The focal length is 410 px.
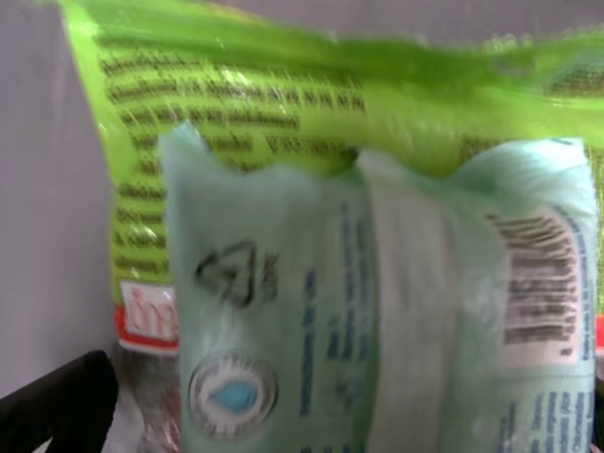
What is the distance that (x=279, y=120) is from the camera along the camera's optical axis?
88 millimetres

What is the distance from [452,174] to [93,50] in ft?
0.274

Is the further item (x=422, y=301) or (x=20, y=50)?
(x=20, y=50)

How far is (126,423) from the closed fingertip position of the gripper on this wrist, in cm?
4.8

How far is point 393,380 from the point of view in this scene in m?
0.071

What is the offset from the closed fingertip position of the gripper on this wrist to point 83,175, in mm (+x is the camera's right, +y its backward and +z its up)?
(-55, -4, 46)

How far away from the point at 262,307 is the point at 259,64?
2.08 inches

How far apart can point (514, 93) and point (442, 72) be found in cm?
1.9

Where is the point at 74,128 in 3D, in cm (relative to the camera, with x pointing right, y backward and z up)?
(-5.3, -9.8, 2.3)

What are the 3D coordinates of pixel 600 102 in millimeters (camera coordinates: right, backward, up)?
(76, -99, 31)

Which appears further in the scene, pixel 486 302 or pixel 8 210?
pixel 8 210

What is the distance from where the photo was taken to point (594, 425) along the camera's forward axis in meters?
0.069

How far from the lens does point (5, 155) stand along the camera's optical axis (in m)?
0.097

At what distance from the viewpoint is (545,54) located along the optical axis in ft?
0.299

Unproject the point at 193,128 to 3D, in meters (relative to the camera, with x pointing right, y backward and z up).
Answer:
(-0.023, -0.087, 0.021)

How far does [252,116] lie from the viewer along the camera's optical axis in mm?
88

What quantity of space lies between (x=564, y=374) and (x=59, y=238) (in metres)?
0.112

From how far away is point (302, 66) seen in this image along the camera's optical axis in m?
0.092

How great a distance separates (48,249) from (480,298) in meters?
0.098

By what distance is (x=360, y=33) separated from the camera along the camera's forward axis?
0.100 metres

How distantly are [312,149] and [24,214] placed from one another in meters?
0.070

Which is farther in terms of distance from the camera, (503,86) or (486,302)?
(503,86)

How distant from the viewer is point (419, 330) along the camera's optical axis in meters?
0.071

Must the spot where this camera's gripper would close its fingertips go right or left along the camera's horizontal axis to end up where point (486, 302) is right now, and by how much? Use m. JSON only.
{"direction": "right", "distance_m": 0.029}
